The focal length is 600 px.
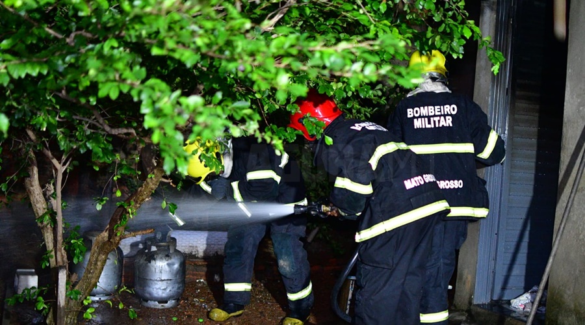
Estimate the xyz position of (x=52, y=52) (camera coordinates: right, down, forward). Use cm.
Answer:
(-86, -39, 213)

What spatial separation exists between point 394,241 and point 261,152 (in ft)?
4.48

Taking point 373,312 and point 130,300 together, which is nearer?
point 373,312

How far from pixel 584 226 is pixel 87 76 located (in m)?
3.32

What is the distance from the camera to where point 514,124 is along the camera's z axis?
211 inches

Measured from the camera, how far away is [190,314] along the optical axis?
17.5ft

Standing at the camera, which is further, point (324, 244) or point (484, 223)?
point (324, 244)

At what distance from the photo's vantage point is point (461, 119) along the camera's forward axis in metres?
4.49

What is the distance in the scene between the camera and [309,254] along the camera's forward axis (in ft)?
25.9

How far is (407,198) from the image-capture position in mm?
3906

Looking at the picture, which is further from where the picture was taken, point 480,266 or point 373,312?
point 480,266

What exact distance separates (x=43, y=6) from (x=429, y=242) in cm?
276

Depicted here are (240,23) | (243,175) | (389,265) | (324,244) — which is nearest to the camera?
(240,23)

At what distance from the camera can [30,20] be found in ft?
7.37

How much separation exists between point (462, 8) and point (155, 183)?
2.08m

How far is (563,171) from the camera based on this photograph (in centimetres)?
416

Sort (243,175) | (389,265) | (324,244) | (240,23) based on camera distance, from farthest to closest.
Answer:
(324,244) → (243,175) → (389,265) → (240,23)

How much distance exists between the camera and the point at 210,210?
6945 mm

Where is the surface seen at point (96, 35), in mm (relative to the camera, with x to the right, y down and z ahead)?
(-695, -451, 2115)

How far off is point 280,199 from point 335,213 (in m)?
1.00

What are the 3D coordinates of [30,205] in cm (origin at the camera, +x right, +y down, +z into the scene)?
(-192, 32, 438)

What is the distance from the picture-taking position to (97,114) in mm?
2719

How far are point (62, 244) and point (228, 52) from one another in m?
2.48
